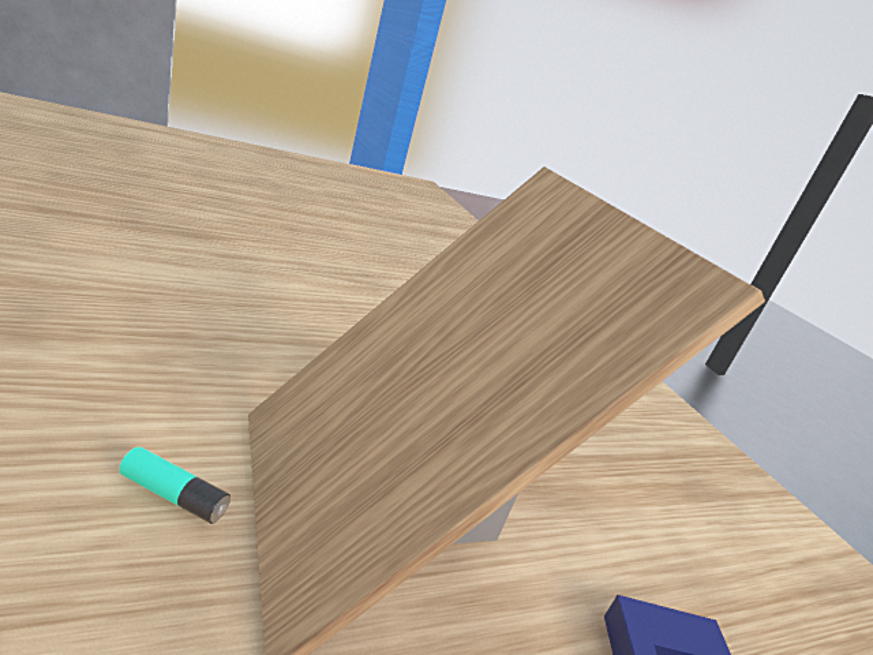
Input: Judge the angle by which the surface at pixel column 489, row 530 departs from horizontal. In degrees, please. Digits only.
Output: 90
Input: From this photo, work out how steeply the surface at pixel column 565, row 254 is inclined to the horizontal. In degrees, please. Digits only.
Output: 53
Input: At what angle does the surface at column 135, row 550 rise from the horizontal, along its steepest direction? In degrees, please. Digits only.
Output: 0
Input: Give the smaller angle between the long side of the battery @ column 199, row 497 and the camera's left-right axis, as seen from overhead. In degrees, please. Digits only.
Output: 20
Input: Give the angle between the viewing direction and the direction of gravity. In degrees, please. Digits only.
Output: 65
